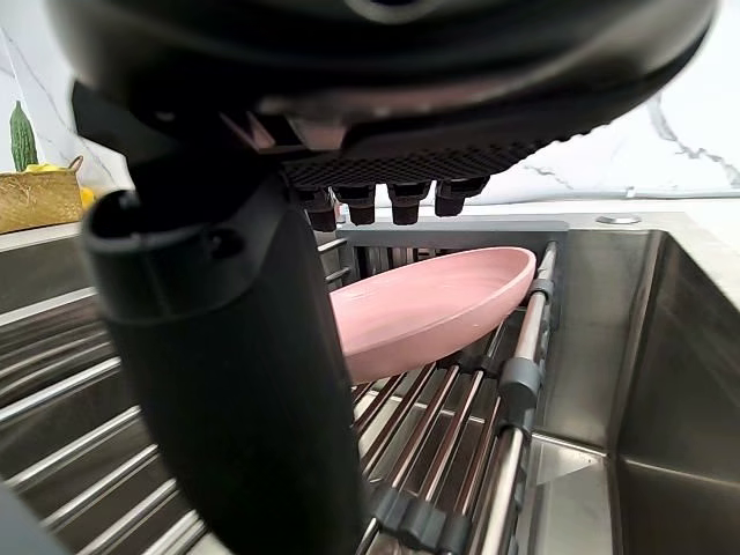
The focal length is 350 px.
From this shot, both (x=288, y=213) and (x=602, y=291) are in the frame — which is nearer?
(x=288, y=213)

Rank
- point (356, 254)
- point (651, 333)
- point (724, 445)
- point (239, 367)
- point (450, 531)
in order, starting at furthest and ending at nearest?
point (356, 254), point (651, 333), point (724, 445), point (450, 531), point (239, 367)

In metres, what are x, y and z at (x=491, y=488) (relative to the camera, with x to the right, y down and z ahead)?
(0.034, 0.061, 0.103)

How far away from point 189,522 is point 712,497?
0.274 metres

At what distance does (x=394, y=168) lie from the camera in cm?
7.4

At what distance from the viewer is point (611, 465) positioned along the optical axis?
0.290 meters

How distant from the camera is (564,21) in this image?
0.042m

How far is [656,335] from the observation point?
0.244 meters

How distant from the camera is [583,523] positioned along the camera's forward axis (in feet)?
0.830

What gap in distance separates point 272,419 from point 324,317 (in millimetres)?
20

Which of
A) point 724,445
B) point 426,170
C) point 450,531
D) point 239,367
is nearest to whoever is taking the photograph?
point 239,367

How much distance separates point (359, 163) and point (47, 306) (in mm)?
256

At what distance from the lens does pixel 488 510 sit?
9.8 cm

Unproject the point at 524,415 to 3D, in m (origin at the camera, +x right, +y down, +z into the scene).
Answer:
(0.047, 0.043, 0.111)

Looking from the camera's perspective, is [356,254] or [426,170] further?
[356,254]

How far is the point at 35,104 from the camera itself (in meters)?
0.850

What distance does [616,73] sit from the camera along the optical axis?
0.047 m

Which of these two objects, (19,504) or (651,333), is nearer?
(19,504)

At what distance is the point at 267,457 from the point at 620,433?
330 millimetres

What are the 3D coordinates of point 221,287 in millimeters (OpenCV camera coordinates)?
(-23, 1, 52)

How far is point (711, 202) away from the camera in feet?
1.101

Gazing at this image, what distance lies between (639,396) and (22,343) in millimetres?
417

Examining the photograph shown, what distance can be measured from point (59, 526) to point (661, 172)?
52.4cm
